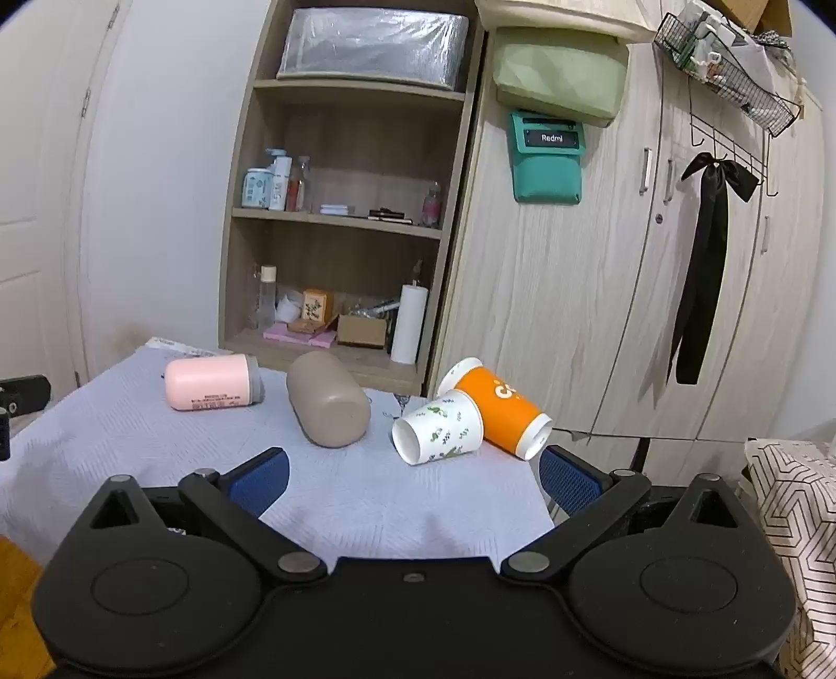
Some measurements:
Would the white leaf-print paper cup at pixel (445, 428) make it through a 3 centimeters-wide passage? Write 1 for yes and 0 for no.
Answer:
0
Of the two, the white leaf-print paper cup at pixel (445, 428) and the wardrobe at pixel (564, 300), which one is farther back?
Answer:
wardrobe
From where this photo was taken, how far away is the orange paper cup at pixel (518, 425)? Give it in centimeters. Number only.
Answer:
43
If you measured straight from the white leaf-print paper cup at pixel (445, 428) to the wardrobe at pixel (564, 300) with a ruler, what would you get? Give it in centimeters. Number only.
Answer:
46
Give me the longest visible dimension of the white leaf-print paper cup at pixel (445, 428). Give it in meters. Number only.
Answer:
0.10
